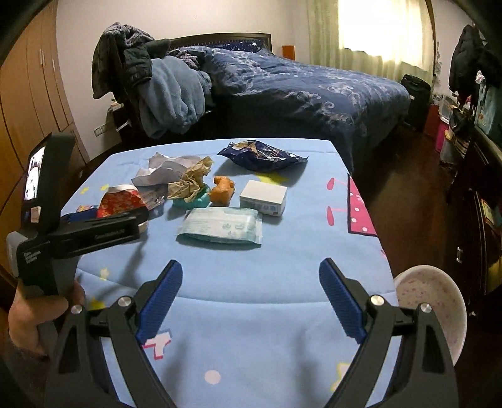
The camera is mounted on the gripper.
> Quick one: is the white box under 40 millimeters wide?
no
> What's the range from the camera to the bed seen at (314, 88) (mm)? A rough figure will do. Answer in a sentence.
The bed lies at roughly 526 millimeters from the camera.
> Camera-to-white box range (mm)? A rough figure will do. Answer in a sentence.
The picture puts the white box at a depth of 217 millimeters.
> From this vantage point, how far off is the orange toy (mm)? A rough figure will do. Answer in a sentence.
The estimated depth of the orange toy from the camera is 233 millimeters.
> Let me know the depth of the wrapper. I need it in mm. A rough figure will do. Answer in a sentence.
Along the camera's viewing axis, the wrapper is 298 millimeters out.
